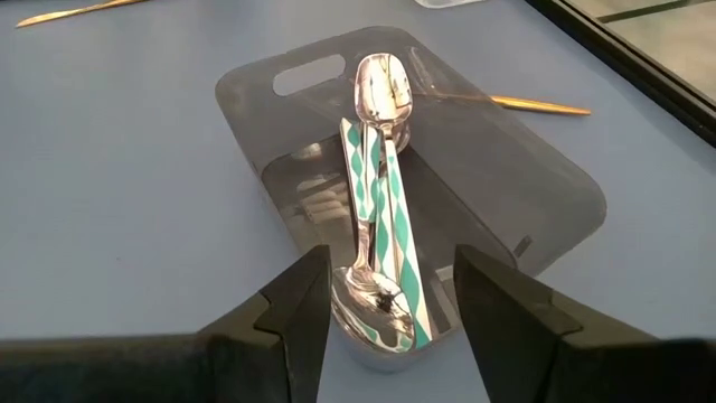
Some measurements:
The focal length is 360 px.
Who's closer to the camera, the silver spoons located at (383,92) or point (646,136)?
silver spoons located at (383,92)
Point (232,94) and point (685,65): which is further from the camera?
point (685,65)
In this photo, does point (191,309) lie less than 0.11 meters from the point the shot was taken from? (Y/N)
N
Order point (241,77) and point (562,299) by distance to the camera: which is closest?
point (562,299)
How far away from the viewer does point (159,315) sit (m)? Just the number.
0.218
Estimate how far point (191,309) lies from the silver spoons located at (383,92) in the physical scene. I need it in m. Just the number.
0.187
